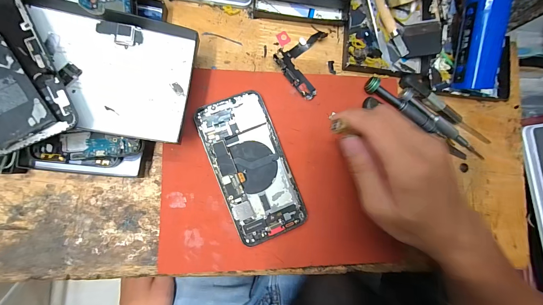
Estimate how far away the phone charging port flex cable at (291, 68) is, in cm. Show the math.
Endpoints: (311, 35), (311, 99)
Real size ≈ 7.1 cm
Size in the image = 99 − 35 = 64 px
Focal length ≈ 260 px
Depth = focal length × real size ÷ size in the image = 260 × 7.1 ÷ 64 = 28.8 cm
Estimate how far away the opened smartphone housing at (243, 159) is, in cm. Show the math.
Endpoints: (223, 99), (278, 234)
Real size ≈ 14.8 cm
Size in the image = √((278 − 223)² + (234 − 99)²) = 146 px
Depth = focal length × real size ÷ size in the image = 260 × 14.8 ÷ 146 = 26.4 cm
